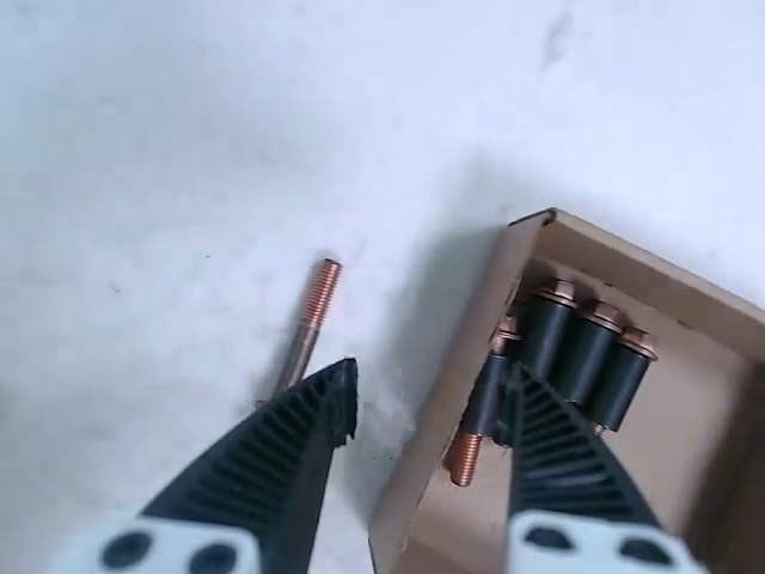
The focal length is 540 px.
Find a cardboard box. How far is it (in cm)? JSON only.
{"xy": [689, 443], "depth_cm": 24.6}
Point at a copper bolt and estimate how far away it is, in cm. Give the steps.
Pixel: (463, 460)
Endpoints: (459, 484), (469, 433)
Apparent size = sqrt((469 - 459)^2 + (484 - 433)^2) = 52 px
Real size: about 2.2 cm
Depth = focal length * real size / apparent size = 540 * 2.2 / 52 = 22.8 cm
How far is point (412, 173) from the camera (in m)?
0.229
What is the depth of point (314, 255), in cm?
22.5
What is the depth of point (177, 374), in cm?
22.1
